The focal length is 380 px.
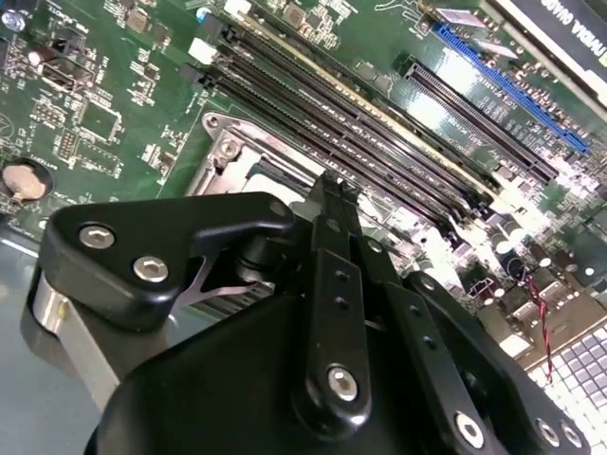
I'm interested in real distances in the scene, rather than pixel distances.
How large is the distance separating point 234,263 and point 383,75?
0.107 meters

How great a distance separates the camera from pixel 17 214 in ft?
0.668

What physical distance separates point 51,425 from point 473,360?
32.4 centimetres

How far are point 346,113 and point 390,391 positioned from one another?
0.407 feet

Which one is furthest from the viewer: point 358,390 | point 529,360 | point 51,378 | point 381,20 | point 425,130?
point 51,378

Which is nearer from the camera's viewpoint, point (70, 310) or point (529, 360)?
point (70, 310)

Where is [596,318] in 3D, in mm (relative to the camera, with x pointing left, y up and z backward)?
(-149, -47, -188)

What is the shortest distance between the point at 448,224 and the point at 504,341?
77mm

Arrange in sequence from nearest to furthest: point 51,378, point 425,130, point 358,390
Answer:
point 358,390 < point 425,130 < point 51,378

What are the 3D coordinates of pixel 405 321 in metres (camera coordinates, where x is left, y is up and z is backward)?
(-0.024, -0.022, -0.085)

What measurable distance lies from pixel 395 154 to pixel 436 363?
12.0 centimetres

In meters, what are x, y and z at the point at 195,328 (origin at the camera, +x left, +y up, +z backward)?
(0.066, -0.064, -0.232)

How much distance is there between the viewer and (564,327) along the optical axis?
199mm

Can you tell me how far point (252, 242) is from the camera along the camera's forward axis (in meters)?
0.105

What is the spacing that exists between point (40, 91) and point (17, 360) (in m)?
0.227

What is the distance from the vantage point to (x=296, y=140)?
175 millimetres

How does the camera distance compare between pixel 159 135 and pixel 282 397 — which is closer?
pixel 282 397

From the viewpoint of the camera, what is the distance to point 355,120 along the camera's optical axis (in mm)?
169

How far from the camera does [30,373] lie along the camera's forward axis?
0.955 feet

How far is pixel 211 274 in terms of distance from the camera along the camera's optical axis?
0.104 meters

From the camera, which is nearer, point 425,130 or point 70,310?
point 70,310

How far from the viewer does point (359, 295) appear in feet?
0.290

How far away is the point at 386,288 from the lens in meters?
0.097
